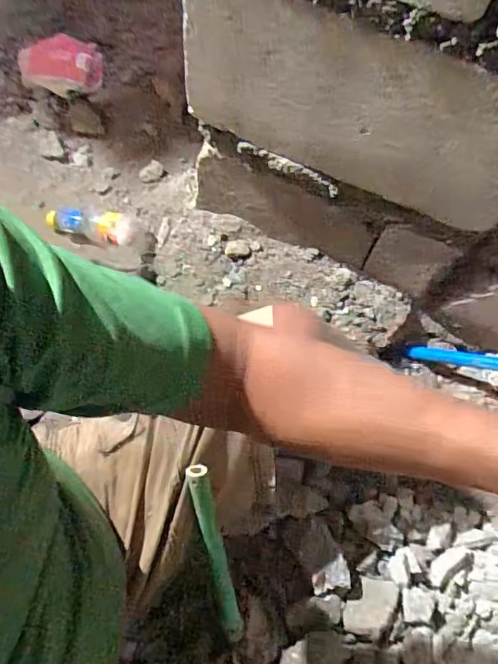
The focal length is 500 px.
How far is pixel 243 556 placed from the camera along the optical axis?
0.665m

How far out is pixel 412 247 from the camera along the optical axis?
66.2 cm

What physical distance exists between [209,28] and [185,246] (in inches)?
13.56

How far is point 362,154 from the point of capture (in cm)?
55.6

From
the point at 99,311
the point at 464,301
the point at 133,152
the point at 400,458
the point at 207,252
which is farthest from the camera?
the point at 133,152

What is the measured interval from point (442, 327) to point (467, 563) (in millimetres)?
340

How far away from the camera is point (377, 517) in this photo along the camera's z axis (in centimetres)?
69.6

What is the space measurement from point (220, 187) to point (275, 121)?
0.567ft

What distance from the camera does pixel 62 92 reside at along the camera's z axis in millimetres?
978

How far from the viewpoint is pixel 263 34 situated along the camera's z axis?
50.2 centimetres

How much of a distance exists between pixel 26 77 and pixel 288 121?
27.67 inches

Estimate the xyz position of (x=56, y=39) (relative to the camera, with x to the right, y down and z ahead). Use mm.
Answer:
(-380, -579, 986)

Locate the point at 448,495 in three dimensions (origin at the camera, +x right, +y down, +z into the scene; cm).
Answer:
(29.2, 24.0, 73.0)

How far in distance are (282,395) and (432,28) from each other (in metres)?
0.332

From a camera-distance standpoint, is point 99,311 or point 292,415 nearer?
point 99,311

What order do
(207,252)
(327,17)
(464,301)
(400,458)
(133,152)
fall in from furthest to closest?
(133,152) > (207,252) > (464,301) > (327,17) > (400,458)

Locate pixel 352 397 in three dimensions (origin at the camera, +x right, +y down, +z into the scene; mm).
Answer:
(68, 43, 325)

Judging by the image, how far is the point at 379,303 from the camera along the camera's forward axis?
742 mm

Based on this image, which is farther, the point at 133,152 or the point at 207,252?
the point at 133,152

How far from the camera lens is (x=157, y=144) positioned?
95.1 centimetres

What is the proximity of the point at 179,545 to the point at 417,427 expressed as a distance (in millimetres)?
322

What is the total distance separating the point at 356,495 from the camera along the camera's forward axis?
703 millimetres
